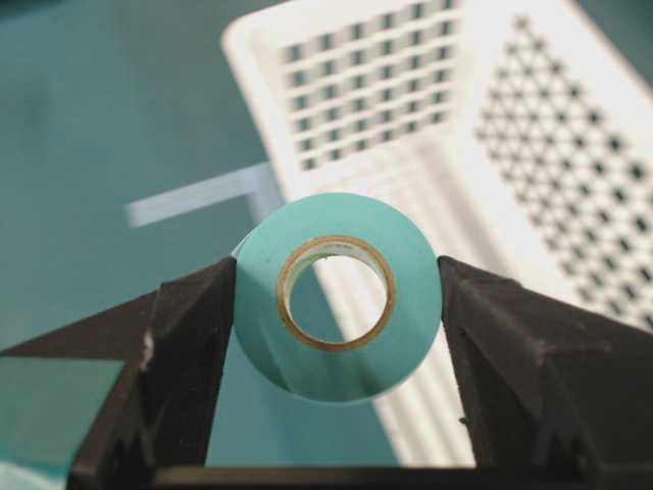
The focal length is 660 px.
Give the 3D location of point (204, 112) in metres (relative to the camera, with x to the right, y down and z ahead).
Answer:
(-0.076, -0.091, 0.425)

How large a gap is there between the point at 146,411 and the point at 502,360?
58 millimetres

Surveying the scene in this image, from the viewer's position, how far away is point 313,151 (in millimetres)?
364

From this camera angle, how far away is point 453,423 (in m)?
0.32

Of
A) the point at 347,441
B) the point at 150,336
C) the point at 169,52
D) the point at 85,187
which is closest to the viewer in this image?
the point at 150,336

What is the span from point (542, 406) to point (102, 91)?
410mm

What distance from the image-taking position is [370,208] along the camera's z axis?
0.17 meters

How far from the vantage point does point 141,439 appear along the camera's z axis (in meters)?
0.10

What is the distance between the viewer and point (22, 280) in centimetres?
37.4

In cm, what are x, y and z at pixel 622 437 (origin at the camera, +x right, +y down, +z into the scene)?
(3.5, 2.1, 7.6)

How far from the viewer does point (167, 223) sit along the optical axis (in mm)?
386

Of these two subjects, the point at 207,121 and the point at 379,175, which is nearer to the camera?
the point at 379,175

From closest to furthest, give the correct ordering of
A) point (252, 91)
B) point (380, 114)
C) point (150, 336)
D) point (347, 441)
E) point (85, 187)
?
point (150, 336) < point (252, 91) < point (347, 441) < point (380, 114) < point (85, 187)

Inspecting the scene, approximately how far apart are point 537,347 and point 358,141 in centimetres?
28.9

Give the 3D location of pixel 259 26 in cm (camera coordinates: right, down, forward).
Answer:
(-2.7, -9.8, 28.6)

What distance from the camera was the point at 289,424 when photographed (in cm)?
32.5

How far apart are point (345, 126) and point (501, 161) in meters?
0.09

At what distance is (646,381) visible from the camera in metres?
0.08

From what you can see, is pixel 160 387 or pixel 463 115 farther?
pixel 463 115

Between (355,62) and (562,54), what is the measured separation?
9.7cm

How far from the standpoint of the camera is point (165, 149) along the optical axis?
0.41m

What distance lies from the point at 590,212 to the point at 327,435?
0.16 meters

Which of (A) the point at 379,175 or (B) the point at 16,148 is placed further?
(B) the point at 16,148
